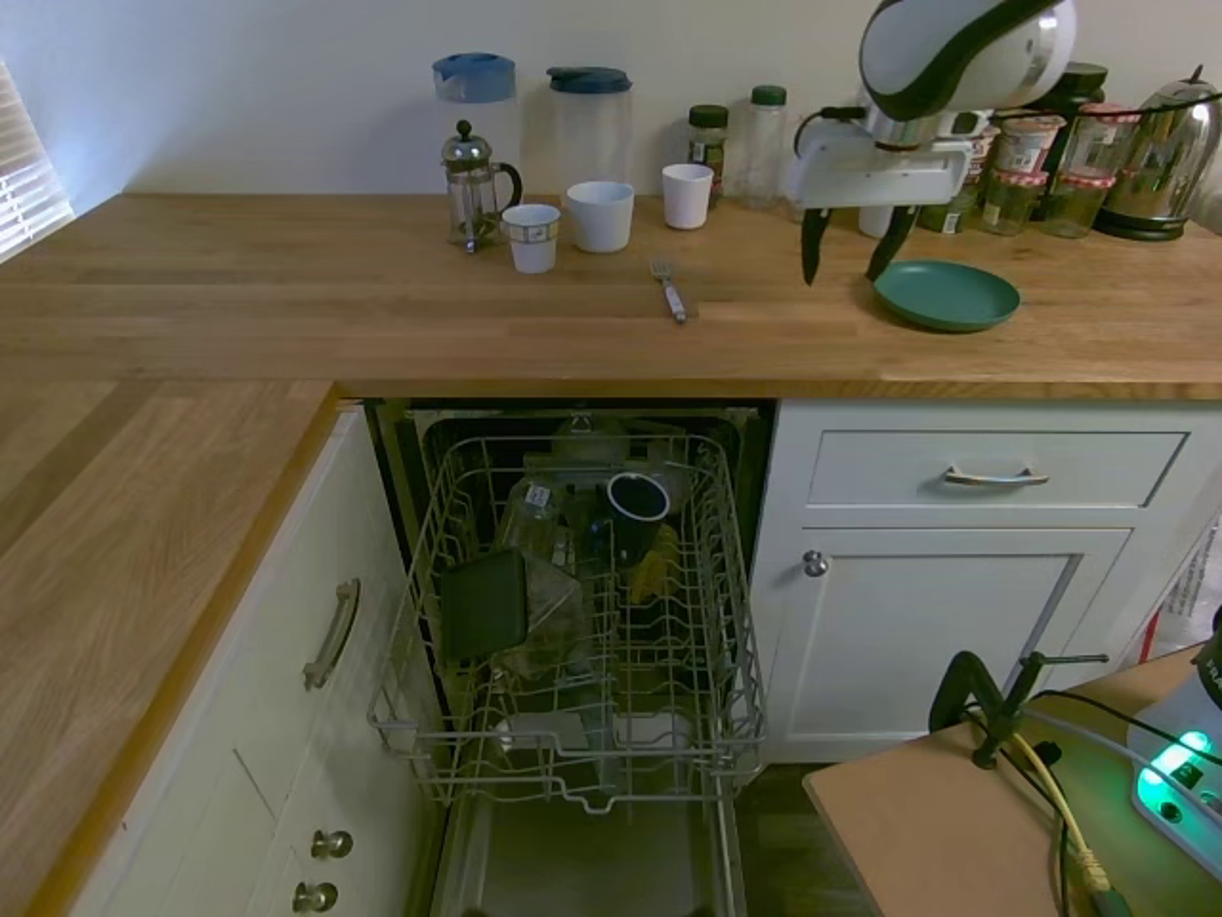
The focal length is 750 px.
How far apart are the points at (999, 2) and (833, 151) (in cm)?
23.1
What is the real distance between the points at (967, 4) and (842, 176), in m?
0.235
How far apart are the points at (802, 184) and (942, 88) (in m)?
0.194
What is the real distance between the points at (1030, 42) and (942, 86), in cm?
8.9
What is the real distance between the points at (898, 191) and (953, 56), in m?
0.247
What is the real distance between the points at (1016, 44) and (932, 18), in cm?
8.5
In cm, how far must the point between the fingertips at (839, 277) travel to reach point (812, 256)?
6.3
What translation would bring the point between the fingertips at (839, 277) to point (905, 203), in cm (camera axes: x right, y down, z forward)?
5.3, -6.6, -6.3
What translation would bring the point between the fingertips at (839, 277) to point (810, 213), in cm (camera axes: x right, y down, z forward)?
-5.4, -5.0, -7.8
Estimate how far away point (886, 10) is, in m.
0.583
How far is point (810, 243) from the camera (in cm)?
82.3
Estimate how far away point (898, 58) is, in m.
0.578
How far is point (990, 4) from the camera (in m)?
0.522
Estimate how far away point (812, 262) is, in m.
0.839
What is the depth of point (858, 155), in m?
0.756
